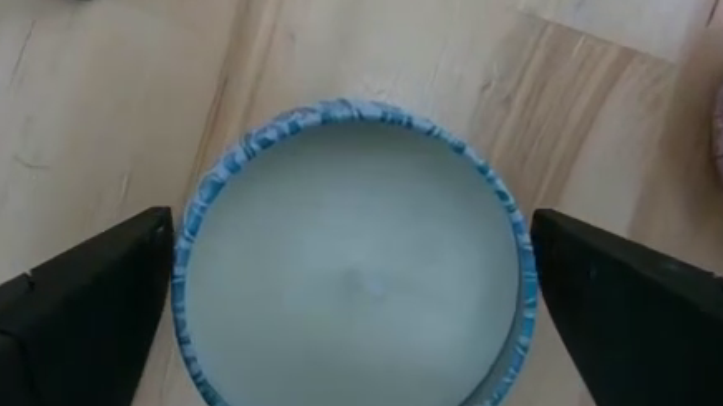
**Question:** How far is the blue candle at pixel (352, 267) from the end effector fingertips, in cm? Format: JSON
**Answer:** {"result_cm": 1.7}

